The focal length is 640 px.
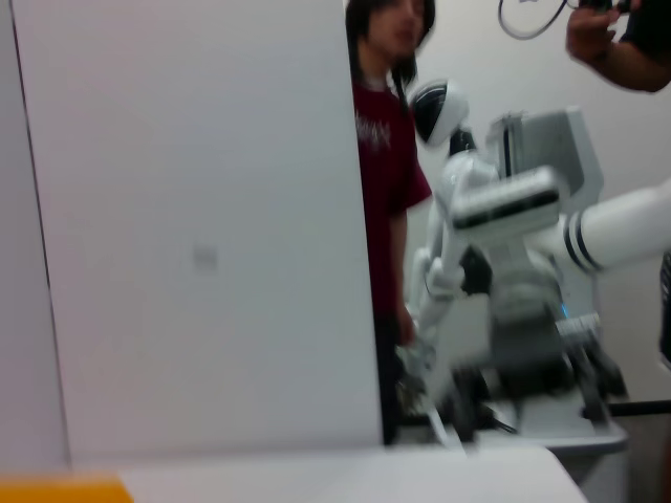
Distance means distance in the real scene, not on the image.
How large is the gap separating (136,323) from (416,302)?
1321 mm

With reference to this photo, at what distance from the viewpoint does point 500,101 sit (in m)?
2.672

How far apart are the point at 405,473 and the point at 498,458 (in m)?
0.112

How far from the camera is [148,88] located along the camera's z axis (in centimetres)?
77.5

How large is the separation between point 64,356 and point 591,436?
5.755 feet

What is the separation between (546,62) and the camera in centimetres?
267.8

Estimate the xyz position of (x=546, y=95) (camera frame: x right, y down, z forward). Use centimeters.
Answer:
(90.8, -66.2, 268.3)

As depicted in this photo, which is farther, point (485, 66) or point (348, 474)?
point (485, 66)

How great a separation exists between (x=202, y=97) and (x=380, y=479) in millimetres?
492

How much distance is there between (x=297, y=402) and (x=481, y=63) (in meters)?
2.203

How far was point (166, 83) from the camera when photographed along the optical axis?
774 millimetres

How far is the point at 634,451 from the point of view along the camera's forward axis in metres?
2.552

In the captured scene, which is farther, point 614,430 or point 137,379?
point 614,430

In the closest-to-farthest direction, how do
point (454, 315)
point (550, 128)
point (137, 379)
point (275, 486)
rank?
point (275, 486) < point (137, 379) < point (550, 128) < point (454, 315)

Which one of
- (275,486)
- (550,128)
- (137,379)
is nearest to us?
(275,486)

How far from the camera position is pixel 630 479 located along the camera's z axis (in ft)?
7.575

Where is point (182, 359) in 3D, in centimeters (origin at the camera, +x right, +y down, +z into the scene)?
(-18.5, 13.4, 81.2)

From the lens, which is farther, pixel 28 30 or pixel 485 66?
pixel 485 66

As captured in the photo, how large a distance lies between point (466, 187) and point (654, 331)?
1590mm

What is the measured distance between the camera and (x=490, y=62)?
2667 mm

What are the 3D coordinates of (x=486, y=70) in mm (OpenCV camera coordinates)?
(656, -763, 2667)

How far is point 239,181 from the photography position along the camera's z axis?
0.786 metres

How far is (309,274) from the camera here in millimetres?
797
